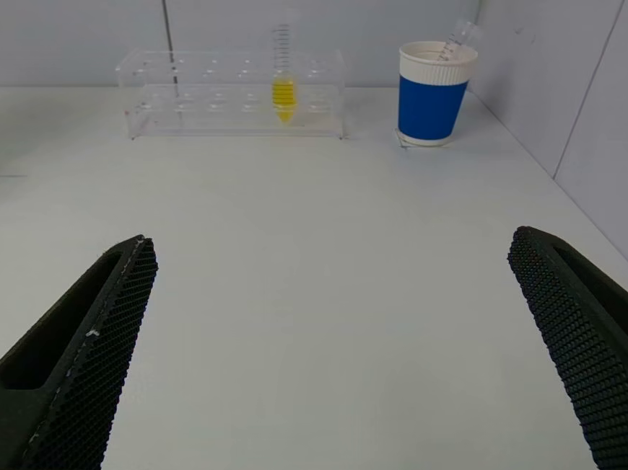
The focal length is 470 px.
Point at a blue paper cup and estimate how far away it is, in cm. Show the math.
Pixel: (432, 78)
Endpoints: (436, 144), (439, 41)
Apparent size = √((439 − 436)² + (144 − 41)²) = 103 px
Real size ≈ 10.8 cm
Distance = focal length × real size / apparent size = 470 × 10.8 / 103 = 49.3 cm
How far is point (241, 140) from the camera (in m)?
0.510
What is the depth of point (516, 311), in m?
0.308
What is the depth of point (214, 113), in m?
0.527
